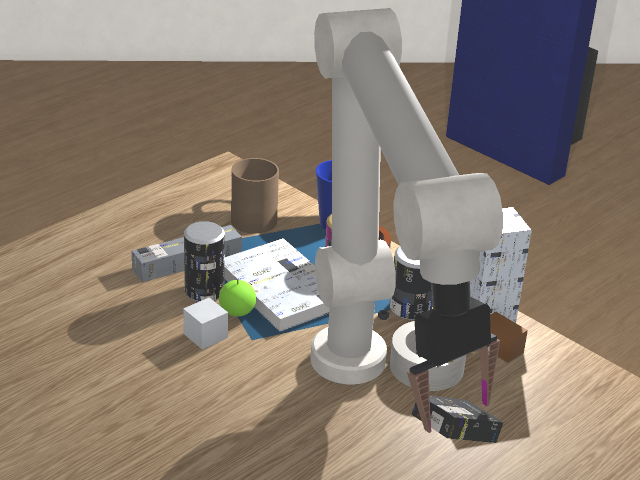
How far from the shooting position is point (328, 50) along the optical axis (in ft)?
5.40

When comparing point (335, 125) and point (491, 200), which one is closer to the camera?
point (491, 200)

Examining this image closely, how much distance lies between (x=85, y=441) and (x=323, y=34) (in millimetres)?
661

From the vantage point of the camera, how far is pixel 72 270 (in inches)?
81.91

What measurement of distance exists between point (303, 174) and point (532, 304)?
95.5 cm

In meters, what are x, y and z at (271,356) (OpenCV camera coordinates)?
(-0.076, 0.182, 1.910)

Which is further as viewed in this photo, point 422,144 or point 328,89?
point 328,89

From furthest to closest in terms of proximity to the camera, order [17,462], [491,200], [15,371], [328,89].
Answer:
1. [328,89]
2. [15,371]
3. [17,462]
4. [491,200]

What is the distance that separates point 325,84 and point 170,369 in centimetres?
287.5

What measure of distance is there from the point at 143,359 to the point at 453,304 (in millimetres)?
654

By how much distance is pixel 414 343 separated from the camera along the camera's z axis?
1923mm

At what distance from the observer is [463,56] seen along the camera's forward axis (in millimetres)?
4117

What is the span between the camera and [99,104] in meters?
4.39

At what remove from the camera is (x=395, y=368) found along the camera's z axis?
1.88m

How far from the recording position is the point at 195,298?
201.5 centimetres

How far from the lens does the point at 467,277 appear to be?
138.4cm

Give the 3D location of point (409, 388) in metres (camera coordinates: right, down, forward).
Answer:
(0.136, 0.226, 1.861)
